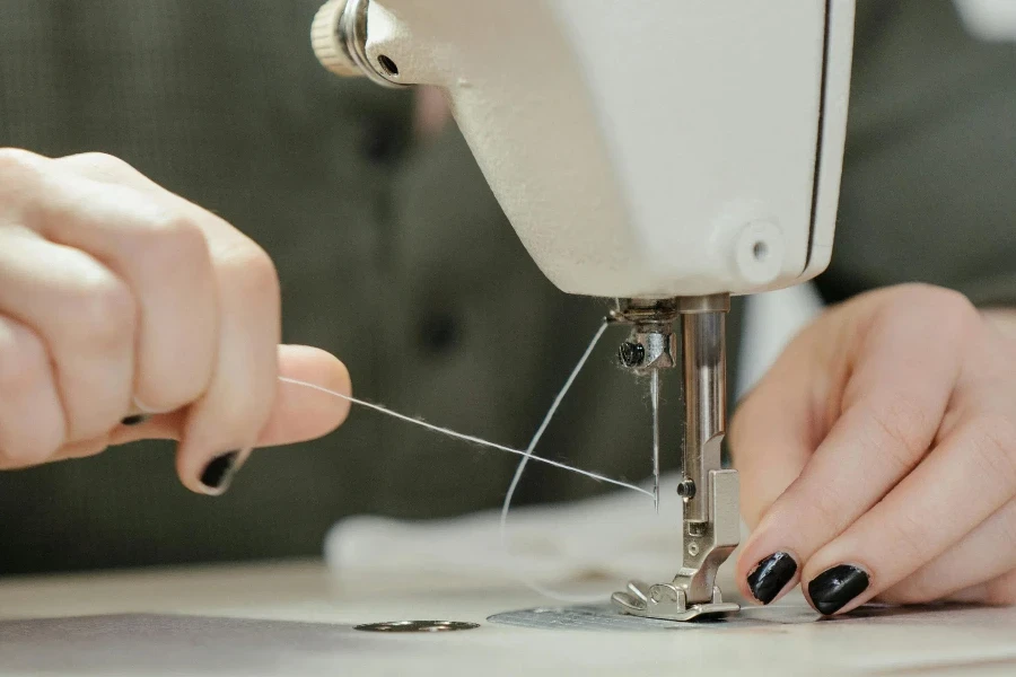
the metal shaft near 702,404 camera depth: 0.39 m
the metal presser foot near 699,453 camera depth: 0.39 m
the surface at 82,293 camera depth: 0.33 m
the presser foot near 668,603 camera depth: 0.39 m
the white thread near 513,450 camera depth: 0.39 m
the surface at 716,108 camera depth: 0.37 m
